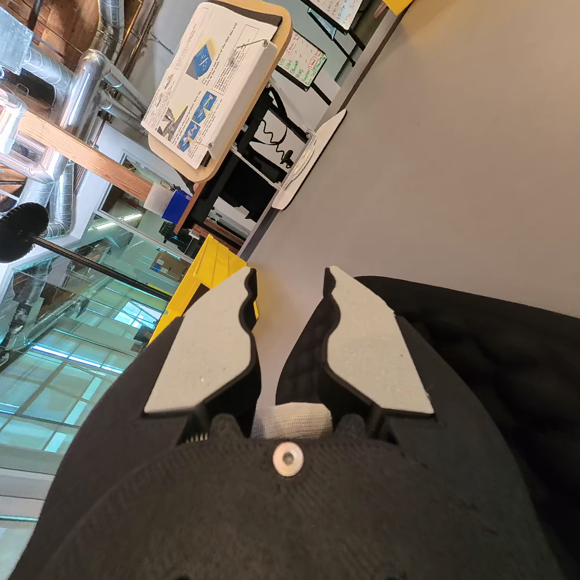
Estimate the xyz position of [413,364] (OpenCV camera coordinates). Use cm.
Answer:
(3.7, 2.2, 7.3)

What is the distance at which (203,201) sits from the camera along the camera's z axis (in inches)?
65.25

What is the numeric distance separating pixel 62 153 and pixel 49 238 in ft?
4.079

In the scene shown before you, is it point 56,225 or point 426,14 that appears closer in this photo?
point 426,14

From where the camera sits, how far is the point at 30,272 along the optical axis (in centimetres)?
323.2

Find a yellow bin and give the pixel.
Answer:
(216,266)

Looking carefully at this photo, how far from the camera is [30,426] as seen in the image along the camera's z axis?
13.432ft

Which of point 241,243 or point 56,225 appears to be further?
point 56,225

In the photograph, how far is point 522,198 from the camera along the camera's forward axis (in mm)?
125

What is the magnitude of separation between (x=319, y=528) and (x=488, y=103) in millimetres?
257

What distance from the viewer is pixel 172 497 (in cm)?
4.4

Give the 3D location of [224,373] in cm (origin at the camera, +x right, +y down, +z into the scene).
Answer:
(-1.9, 2.4, 7.0)

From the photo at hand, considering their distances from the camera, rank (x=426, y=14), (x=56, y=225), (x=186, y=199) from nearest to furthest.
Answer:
1. (x=426, y=14)
2. (x=186, y=199)
3. (x=56, y=225)

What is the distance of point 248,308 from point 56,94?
149.62 inches

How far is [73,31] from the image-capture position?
109.27 inches

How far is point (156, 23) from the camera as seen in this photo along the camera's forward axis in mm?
3406

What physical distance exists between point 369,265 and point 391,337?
0.124 meters

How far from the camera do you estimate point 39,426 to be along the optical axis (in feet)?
13.655
